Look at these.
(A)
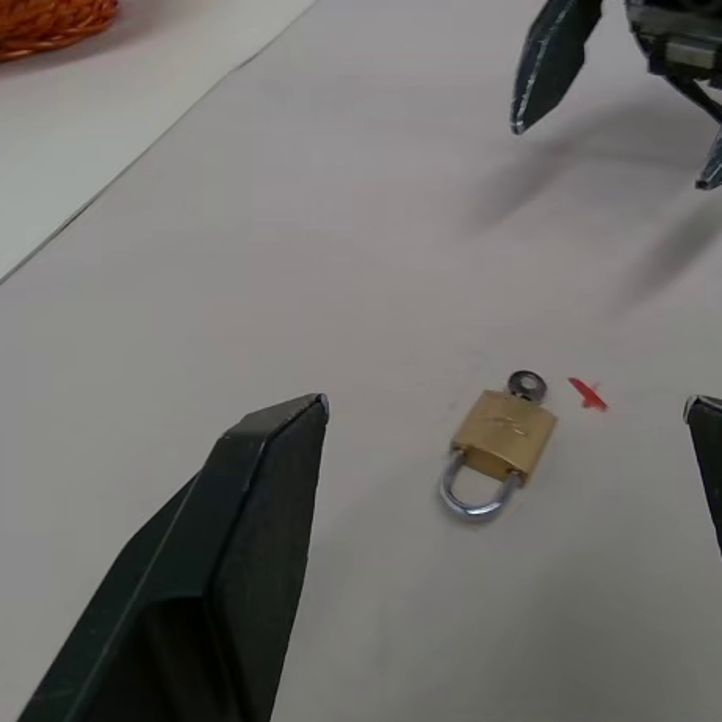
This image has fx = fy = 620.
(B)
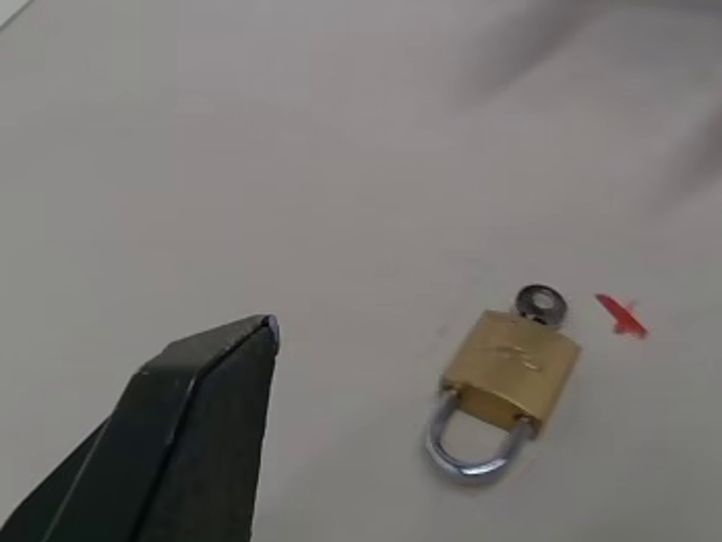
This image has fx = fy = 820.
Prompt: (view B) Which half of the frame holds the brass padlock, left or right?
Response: right

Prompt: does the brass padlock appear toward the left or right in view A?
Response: right

